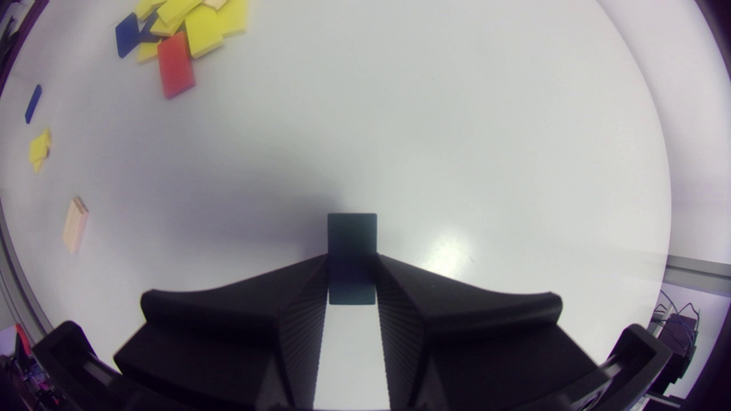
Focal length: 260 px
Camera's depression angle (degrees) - 79°
